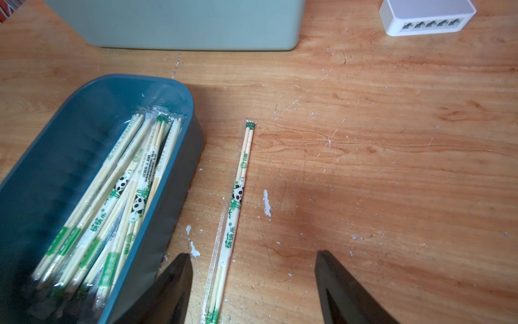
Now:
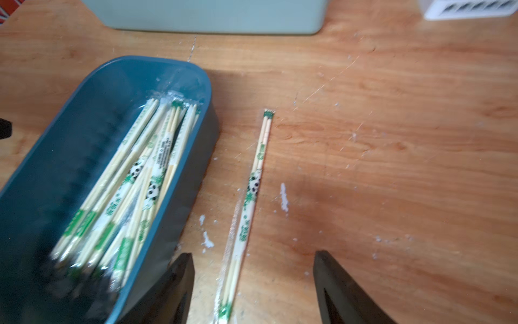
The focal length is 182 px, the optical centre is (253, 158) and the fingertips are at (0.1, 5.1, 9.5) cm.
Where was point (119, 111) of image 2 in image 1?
[104, 127]
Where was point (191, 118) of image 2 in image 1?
[176, 131]
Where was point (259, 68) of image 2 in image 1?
[241, 82]
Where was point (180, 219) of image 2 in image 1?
[166, 230]
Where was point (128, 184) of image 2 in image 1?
[114, 199]
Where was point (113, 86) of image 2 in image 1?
[98, 103]
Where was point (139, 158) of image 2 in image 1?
[125, 172]
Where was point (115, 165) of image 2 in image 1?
[100, 181]
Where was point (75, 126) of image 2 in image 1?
[58, 144]
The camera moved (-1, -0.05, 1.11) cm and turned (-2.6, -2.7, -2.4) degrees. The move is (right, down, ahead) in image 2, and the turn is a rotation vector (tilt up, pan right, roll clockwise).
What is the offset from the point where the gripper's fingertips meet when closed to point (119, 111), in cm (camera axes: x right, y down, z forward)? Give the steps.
Same point in image 1: (104, 127)
Lens distortion: small
Corrected for the turn = (104, 127) rotated by (2.6, 2.7, 2.4) degrees = (118, 114)
Parallax in y = 114 − 111 = 3 px, too small to triangulate
Depth ≈ 24.8 cm
Right of the camera ≈ -18.4 cm
Down from the camera ≈ -5.9 cm
From the fingertips = (right, down, depth) − fingertips = (-18.4, -5.9, 24.8) − (0.1, 5.1, 9.5) = (-18.5, -11.0, 15.3) cm
If I closed now, would that point be between the fingertips? no
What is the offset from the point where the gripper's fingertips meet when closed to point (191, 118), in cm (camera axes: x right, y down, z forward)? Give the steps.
Same point in image 1: (176, 131)
Lens distortion: small
Corrected for the turn = (176, 131) rotated by (2.6, 2.7, 2.4) degrees = (187, 120)
Parallax in x = 187 − 191 = -4 px, too small to triangulate
Depth ≈ 23.7 cm
Right of the camera ≈ -8.1 cm
Down from the camera ≈ -4.9 cm
From the fingertips = (right, down, depth) − fingertips = (-8.1, -4.9, 23.7) − (0.1, 5.1, 9.5) = (-8.2, -10.0, 14.2) cm
If I closed now, would that point be between the fingertips? no
